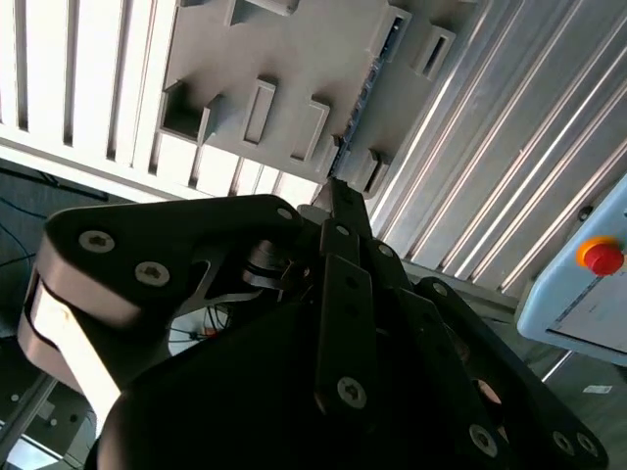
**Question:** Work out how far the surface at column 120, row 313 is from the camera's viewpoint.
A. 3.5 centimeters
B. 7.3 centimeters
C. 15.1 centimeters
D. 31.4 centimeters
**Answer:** B

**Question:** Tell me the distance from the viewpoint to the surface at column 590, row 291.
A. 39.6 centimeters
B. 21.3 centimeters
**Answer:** A

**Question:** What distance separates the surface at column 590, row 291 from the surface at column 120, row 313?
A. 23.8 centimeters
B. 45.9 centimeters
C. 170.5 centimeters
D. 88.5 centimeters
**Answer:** B

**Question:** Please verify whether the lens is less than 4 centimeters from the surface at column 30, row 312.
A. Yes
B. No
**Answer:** B

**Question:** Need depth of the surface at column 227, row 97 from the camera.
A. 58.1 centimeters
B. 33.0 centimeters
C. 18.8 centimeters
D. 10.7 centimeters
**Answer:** B

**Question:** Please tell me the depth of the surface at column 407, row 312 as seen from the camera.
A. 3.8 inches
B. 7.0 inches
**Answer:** A

